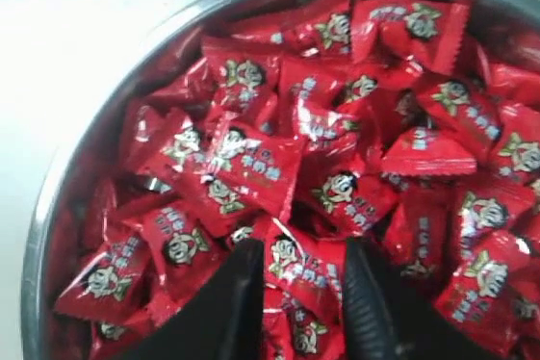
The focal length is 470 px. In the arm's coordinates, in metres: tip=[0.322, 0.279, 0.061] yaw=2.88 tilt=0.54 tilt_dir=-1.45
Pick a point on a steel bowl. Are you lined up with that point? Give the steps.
Steel bowl: at (521, 29)
Going straight down, the gripper lands at: (331, 253)
Error right in the image ≈ 0.067 m
Error up in the image ≈ 0.080 m
Image right, in the arm's axes = (cos(yaw), sin(yaw)) = (cos(2.88), sin(2.88)) = (-0.966, 0.259)
Image up, in the arm's axes = (-sin(yaw), cos(yaw)) = (-0.259, -0.966)
Move = error right × image right + error up × image up = 0.067 × (-0.966, 0.259) + 0.080 × (-0.259, -0.966) = (-0.085, -0.060) m
New position = tip + move = (0.322, 0.279) + (-0.085, -0.060) = (0.237, 0.219) m
Length of the move = √((-0.085)² + (-0.060)²) = 0.104 m
Lined up (within 0.02 m)? 0.104 ≥ 0.02, so no
